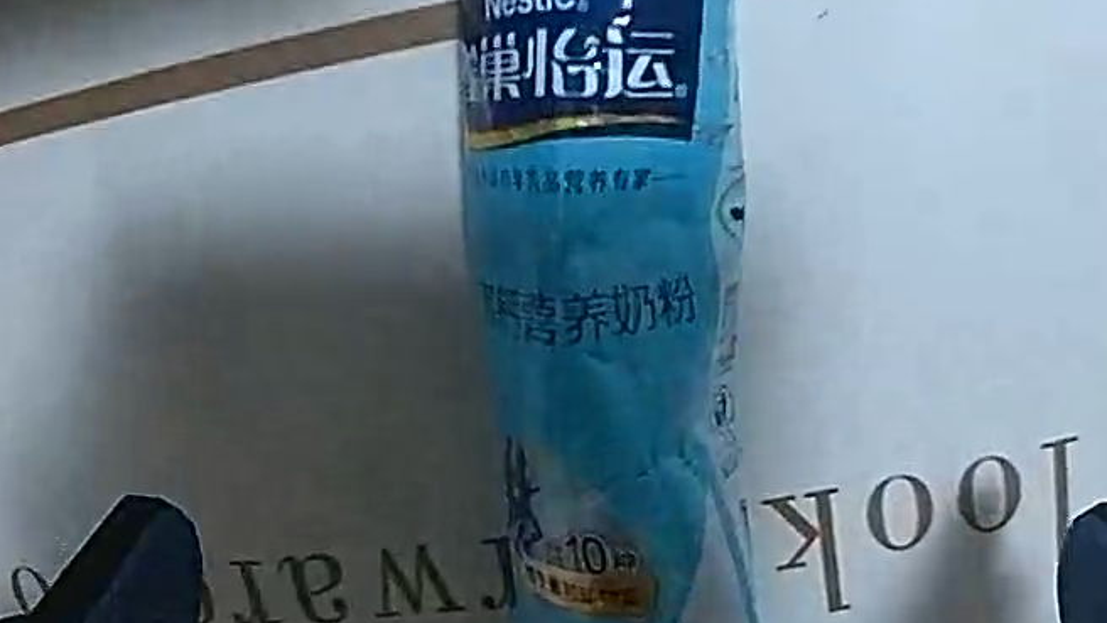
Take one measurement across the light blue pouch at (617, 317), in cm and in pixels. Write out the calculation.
True size: about 2.8 cm
Opposite edges: (485, 324), (735, 312)
Apparent size = sqrt((735 - 485)^2 + (324 - 312)^2) = 250 px
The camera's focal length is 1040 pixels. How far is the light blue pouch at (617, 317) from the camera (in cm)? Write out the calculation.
Distance = focal length * true size / apparent size = 1040 * 2.8 / 250 = 11.6 cm
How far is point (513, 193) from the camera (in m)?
0.112
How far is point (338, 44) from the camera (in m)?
0.131
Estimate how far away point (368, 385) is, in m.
0.136
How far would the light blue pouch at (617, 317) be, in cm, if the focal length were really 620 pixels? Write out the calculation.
Distance = focal length * true size / apparent size = 620 * 2.8 / 250 = 6.9 cm
